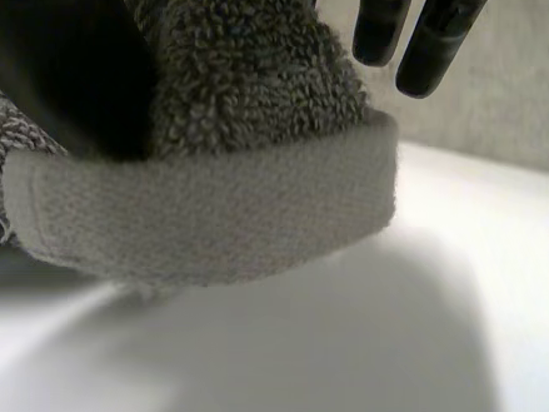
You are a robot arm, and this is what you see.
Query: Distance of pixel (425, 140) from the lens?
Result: 55.5cm
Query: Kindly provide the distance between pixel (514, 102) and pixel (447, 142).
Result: 7.3cm
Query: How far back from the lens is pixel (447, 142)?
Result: 54.9cm
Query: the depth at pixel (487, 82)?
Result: 52.4cm
